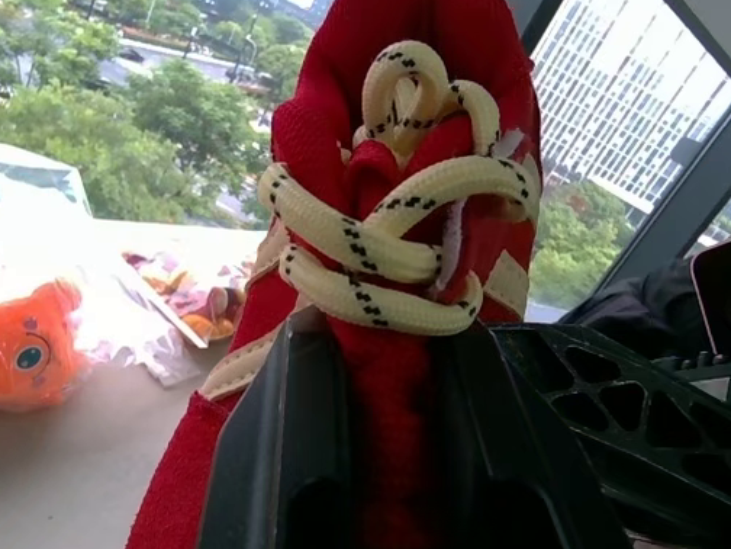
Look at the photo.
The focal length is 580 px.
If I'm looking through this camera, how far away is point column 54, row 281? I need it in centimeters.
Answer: approximately 32.9 centimetres
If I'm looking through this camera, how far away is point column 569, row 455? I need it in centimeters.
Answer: approximately 6.4 centimetres
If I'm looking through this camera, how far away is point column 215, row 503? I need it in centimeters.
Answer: approximately 6.0 centimetres
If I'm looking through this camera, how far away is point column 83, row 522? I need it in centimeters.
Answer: approximately 29.1 centimetres
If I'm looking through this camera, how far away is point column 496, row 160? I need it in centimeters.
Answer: approximately 8.3 centimetres
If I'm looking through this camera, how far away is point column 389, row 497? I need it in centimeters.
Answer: approximately 6.8 centimetres
